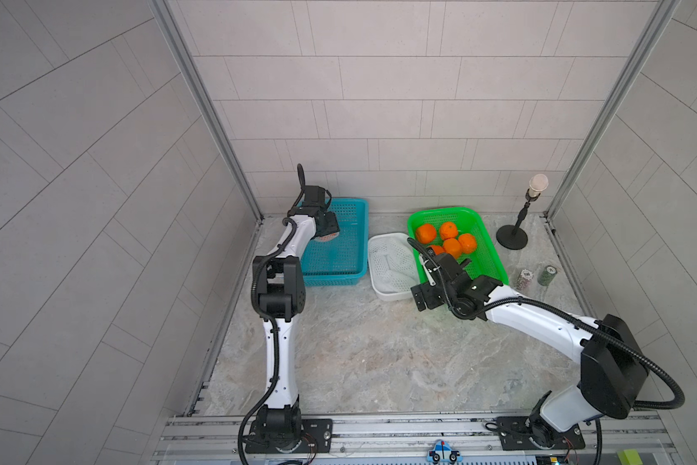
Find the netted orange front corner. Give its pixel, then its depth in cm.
(468, 242), 106.1 cm
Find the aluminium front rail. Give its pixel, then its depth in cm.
(365, 445), 72.8 cm
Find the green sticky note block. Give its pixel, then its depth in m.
(627, 457), 0.689 m
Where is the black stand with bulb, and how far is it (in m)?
(512, 237), 1.141 m
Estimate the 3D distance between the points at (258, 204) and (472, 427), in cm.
103.6
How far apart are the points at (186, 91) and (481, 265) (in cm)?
102.6
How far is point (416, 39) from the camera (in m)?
0.798
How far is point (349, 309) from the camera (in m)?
0.962
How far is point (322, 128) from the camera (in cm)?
98.2
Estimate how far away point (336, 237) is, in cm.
103.1
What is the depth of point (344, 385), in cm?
81.8
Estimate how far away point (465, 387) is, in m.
0.817
